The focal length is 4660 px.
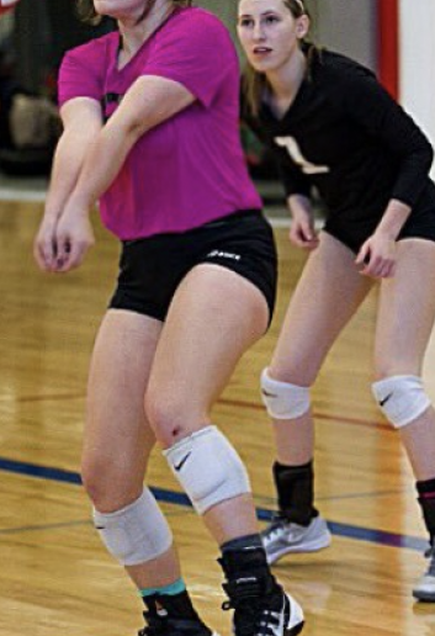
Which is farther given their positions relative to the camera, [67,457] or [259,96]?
[67,457]

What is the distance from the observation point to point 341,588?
38.2ft

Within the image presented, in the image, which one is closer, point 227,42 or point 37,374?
point 227,42

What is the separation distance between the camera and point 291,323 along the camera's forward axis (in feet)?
40.2

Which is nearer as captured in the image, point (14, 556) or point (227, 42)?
point (227, 42)

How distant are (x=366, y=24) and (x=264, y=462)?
486 inches

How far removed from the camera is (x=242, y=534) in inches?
372

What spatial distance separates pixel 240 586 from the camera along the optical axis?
9490mm

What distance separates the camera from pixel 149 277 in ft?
31.6

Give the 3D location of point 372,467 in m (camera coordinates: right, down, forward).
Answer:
(0.49, 0.47, 14.69)

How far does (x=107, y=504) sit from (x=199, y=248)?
0.56m

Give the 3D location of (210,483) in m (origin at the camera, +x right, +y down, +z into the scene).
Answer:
(-0.01, 0.33, 9.38)

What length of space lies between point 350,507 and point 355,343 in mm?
6583

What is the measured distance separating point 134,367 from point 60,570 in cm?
262

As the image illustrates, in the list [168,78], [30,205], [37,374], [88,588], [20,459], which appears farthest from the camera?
[30,205]

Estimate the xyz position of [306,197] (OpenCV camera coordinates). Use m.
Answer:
(0.24, -0.32, 12.42)

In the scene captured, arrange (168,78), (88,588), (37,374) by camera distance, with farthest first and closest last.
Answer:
1. (37,374)
2. (88,588)
3. (168,78)

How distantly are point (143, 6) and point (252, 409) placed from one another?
7.35 meters

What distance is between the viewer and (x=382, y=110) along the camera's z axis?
38.0 feet

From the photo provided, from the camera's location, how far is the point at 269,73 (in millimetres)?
11562

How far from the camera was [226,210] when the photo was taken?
9.61 m

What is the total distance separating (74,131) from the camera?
9.41 meters

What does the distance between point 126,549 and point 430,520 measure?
205 cm
